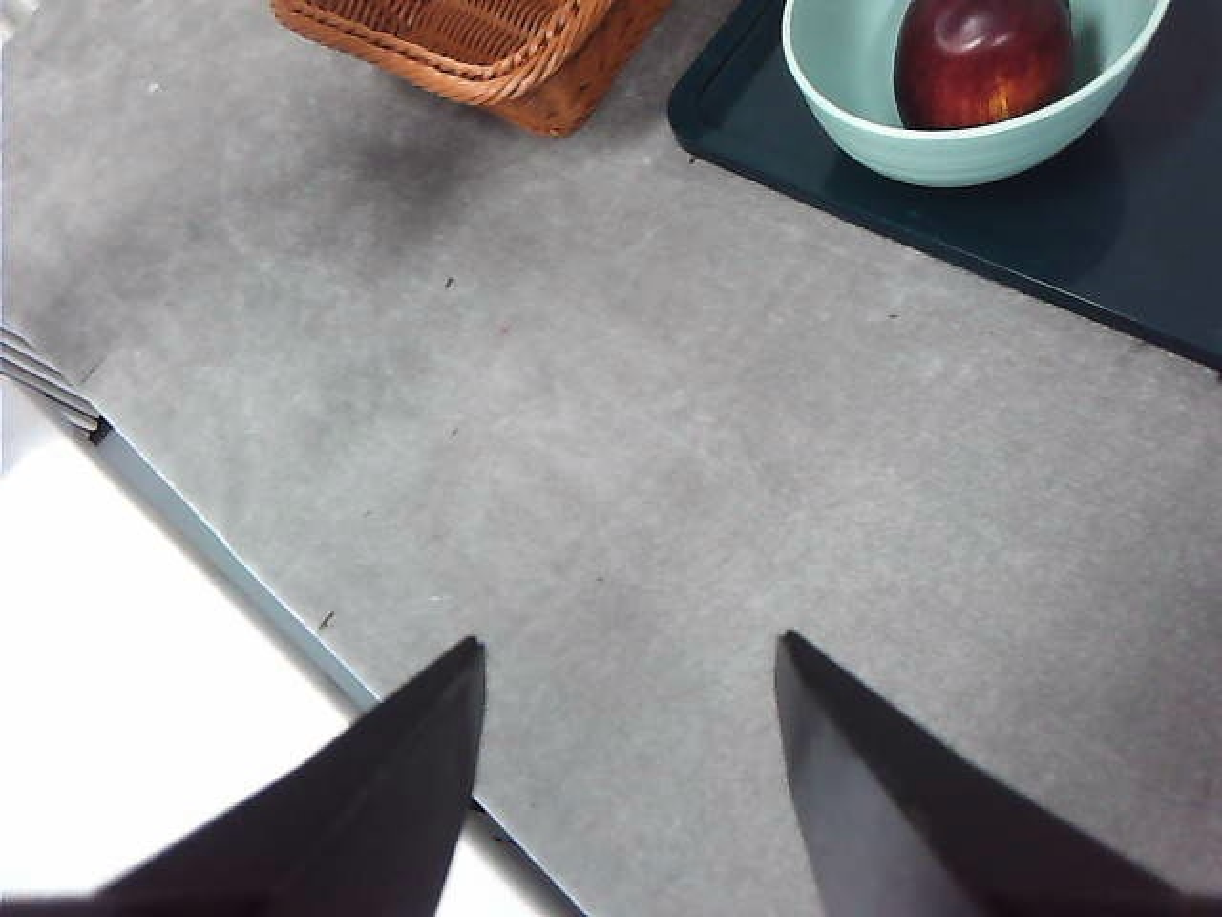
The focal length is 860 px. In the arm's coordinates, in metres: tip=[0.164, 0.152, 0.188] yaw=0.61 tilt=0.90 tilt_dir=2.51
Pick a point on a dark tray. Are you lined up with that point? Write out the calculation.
Dark tray: pixel (1110, 230)
Going straight down, the gripper lands at: (831, 787)
Gap right in the image ≈ 0.113 m
Gap up in the image ≈ 0.175 m
Image right, in the arm's axes = (cos(yaw), sin(yaw)) = (cos(0.61), sin(0.61)) = (0.820, 0.573)
Image up, in the arm's axes = (-sin(yaw), cos(yaw)) = (-0.573, 0.820)
Move = gap right × image right + gap up × image up = 0.113 × (0.820, 0.573) + 0.175 × (-0.573, 0.820) = (-0.008, 0.208) m
New position = tip + move = (0.164, 0.152) + (-0.008, 0.208) = (0.156, 0.360) m
Length of the move = √((-0.008)² + 0.208²) = 0.208 m
Lined up (within 0.02 m)? 0.208 ≥ 0.02, so no
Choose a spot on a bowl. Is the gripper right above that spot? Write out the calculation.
Bowl: pixel (837, 39)
Going straight down, the gripper lands at: (831, 787)
Gap right in the image ≈ 0.034 m
Gap up in the image ≈ 0.257 m
Image right, in the arm's axes = (cos(yaw), sin(yaw)) = (cos(0.61), sin(0.61)) = (0.820, 0.573)
Image up, in the arm's axes = (-sin(yaw), cos(yaw)) = (-0.573, 0.820)
Move = gap right × image right + gap up × image up = 0.034 × (0.820, 0.573) + 0.257 × (-0.573, 0.820) = (-0.119, 0.230) m
New position = tip + move = (0.164, 0.152) + (-0.119, 0.230) = (0.045, 0.382) m
Length of the move = √((-0.119)² + 0.230²) = 0.259 m
Lined up (within 0.02 m)? 0.259 ≥ 0.02, so no
